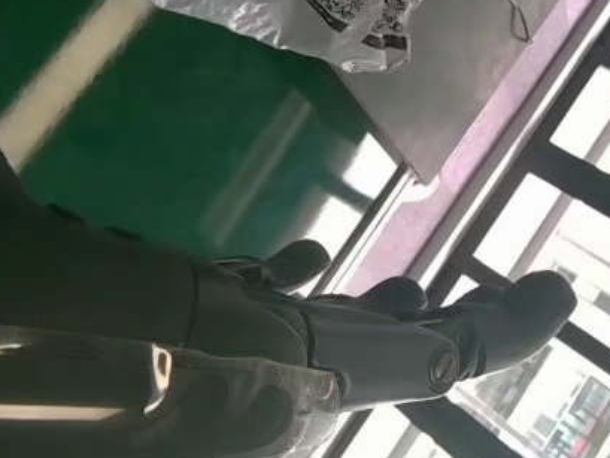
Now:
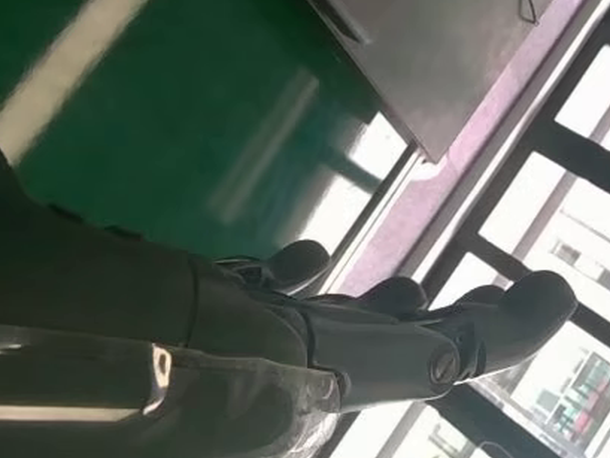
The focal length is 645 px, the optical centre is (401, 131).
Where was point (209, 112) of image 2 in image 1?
[192, 129]
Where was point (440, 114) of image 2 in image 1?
[431, 133]
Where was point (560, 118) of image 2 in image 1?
[554, 139]
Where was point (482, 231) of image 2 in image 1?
[477, 254]
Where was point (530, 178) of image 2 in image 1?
[525, 199]
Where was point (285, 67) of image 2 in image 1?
[272, 83]
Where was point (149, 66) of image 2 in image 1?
[129, 80]
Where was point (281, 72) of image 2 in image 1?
[267, 88]
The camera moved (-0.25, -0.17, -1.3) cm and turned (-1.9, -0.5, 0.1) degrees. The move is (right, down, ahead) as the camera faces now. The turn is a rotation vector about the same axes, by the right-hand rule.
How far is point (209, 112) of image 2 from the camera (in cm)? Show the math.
Same point in image 1: (192, 129)
Lens distortion: small
With the camera's turn undone = (192, 129) rotated by (1.9, 0.5, -0.1) degrees = (198, 108)
Disparity in x = 198 - 209 = -11 px
Pixels from centre = 198 - 401 = -203 px
Depth = (focal length * move right - pixels from centre * move ahead) / disparity = (645 * (-0.25) - (-203) * (-1.3)) / (-11) = (-161.25 - 263.9) / (-11) = -425.15 / (-11) = 38.6 cm
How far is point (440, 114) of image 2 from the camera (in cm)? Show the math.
Same point in image 1: (431, 133)
Lens distortion: small
With the camera's turn undone = (431, 133) rotated by (1.9, 0.5, -0.1) degrees = (437, 112)
Disparity in x = 437 - 440 = -3 px, too small to triangulate
Depth by eye ~ 55.3 cm
